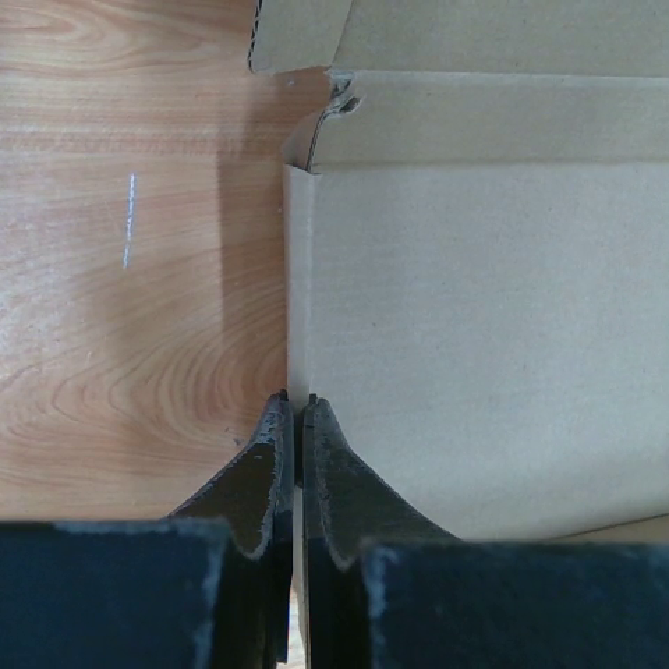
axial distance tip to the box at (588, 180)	6.8 centimeters.
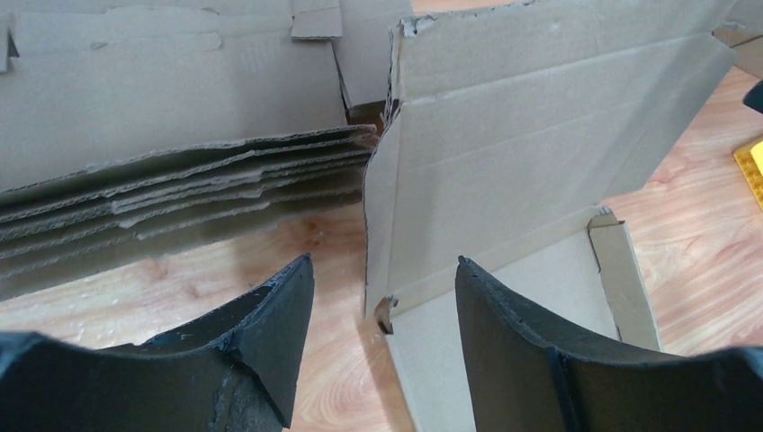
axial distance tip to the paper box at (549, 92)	7.4 centimeters.
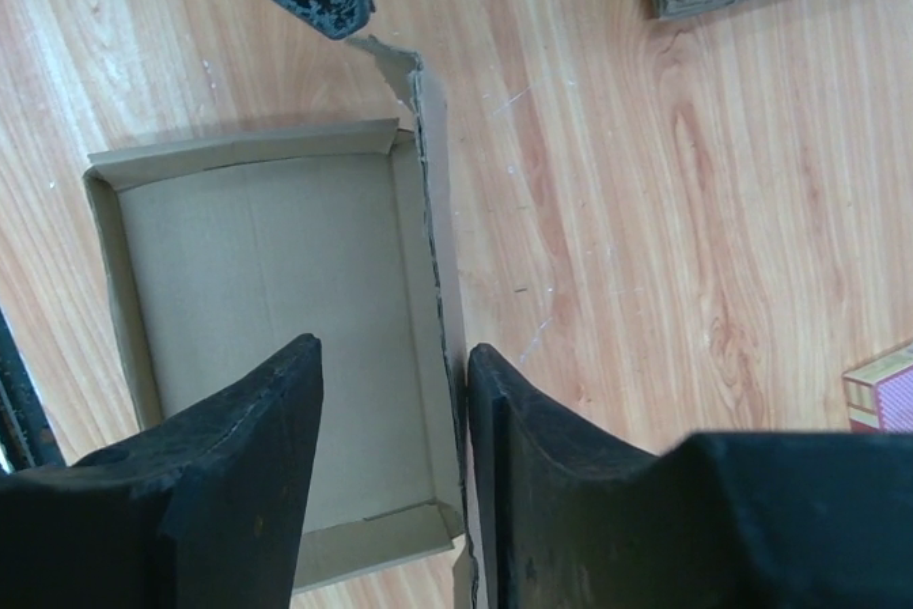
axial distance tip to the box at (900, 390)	10.0 centimeters.
